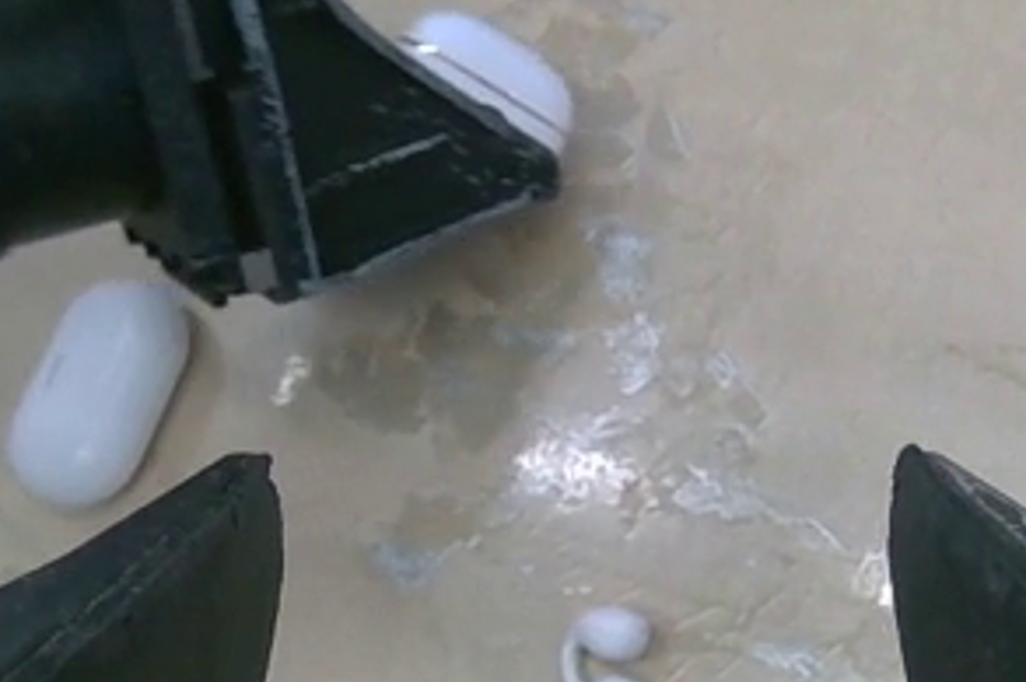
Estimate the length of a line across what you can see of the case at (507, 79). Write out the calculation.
True size ≈ 5.0 cm
Opposite edges: (419, 17), (571, 123)
Apparent size = √((571 − 419)² + (123 − 17)²) = 185 px
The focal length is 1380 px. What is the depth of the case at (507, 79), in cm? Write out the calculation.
Distance = focal length × true size ÷ apparent size = 1380 × 5.0 ÷ 185 = 37.3 cm
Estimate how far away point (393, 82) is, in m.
0.32
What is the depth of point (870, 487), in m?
0.34
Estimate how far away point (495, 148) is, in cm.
33.8
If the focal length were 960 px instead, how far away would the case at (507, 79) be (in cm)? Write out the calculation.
Distance = focal length × true size ÷ apparent size = 960 × 5.0 ÷ 185 = 25.9 cm
